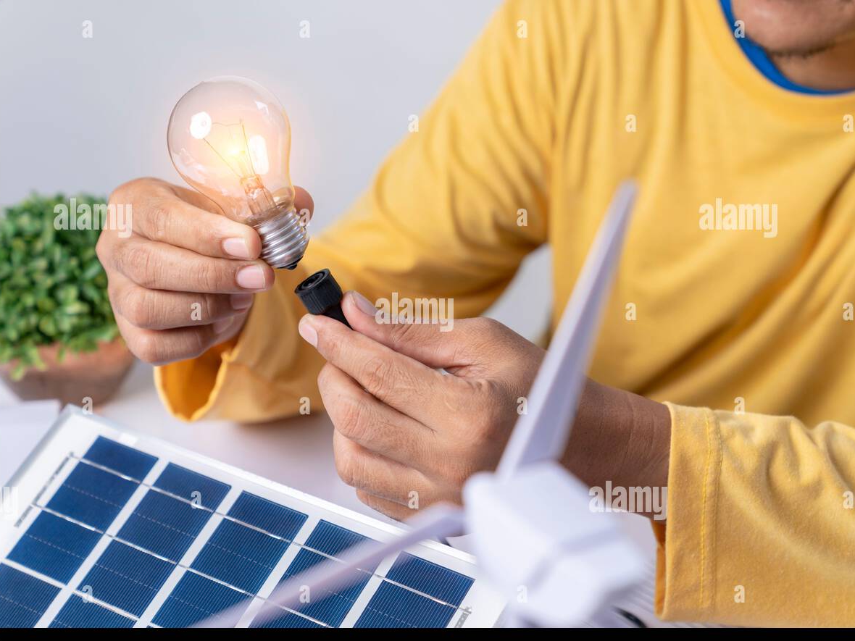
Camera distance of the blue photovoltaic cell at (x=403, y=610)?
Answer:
The blue photovoltaic cell at (x=403, y=610) is at a depth of 0.688 m.
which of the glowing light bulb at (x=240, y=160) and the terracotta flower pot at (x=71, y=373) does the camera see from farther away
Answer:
Of the glowing light bulb at (x=240, y=160) and the terracotta flower pot at (x=71, y=373), the one sitting further away is the terracotta flower pot.
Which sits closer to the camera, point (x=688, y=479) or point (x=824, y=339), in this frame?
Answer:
The nearer to the camera, of point (x=688, y=479) and point (x=824, y=339), is point (x=688, y=479).
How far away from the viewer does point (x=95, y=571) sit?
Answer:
Judging by eye, point (x=95, y=571) is 0.719 m from the camera.
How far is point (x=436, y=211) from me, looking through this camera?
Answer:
The camera sees point (x=436, y=211) at a depth of 1.002 m.
